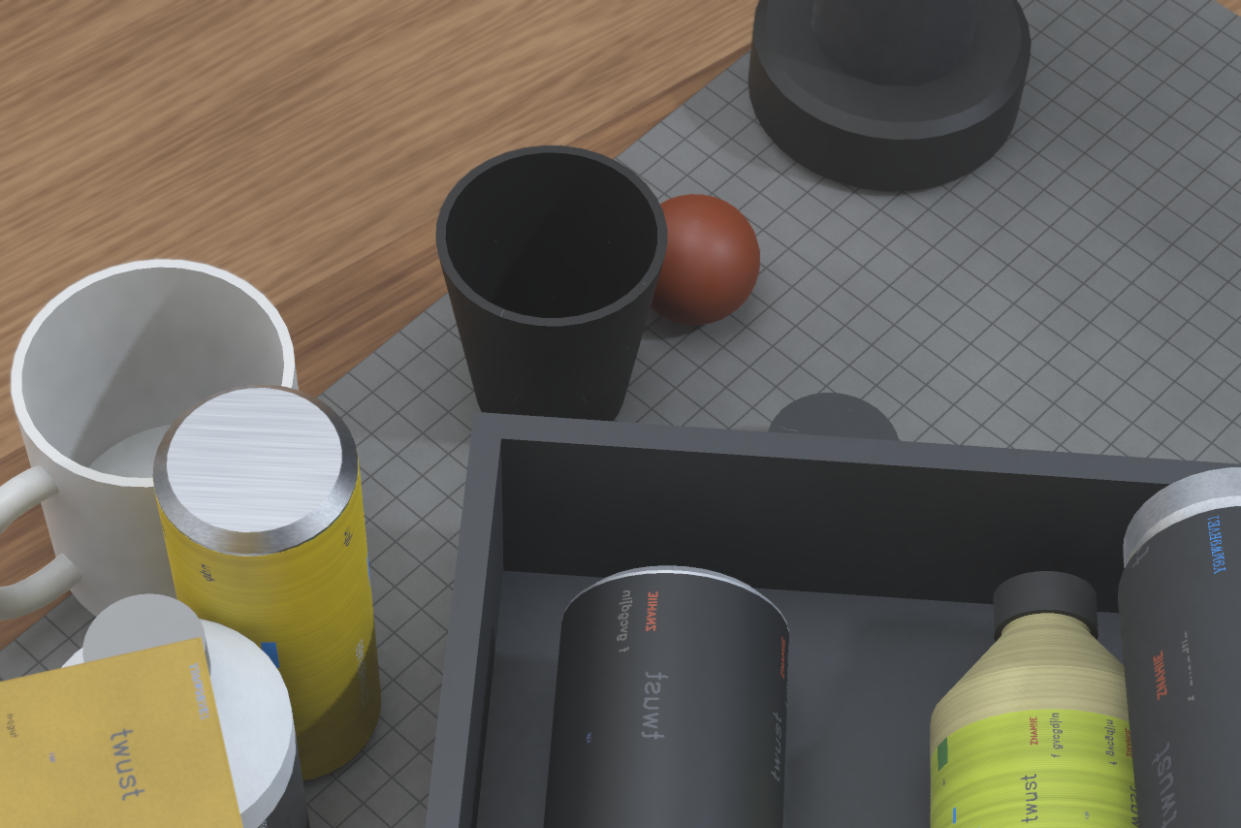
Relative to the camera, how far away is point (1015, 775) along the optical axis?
2.354 feet

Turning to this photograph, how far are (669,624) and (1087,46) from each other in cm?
33.2

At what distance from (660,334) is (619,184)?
0.250ft

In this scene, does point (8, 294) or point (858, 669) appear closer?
point (858, 669)

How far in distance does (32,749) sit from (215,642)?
12.9 centimetres

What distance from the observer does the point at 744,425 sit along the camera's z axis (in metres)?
0.863

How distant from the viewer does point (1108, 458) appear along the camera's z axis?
0.768 m

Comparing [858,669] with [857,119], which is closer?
[858,669]

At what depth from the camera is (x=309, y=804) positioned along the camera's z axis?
0.781 m

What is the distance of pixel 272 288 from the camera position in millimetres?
1982

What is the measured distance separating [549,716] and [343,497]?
0.139 metres

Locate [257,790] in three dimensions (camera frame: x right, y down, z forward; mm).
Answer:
(-92, 96, 678)

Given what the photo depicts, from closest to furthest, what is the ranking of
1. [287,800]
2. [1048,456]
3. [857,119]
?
[287,800] < [1048,456] < [857,119]

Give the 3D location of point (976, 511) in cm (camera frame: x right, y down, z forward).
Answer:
(10.4, 2.8, 78.1)

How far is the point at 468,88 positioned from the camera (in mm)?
2101

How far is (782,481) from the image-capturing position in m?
0.775

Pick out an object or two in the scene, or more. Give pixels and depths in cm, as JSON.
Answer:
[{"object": "cup", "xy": [551, 266], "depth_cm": 85.8}, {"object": "can", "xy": [278, 552], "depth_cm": 67.8}]

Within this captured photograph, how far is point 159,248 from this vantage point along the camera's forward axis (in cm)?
200.1
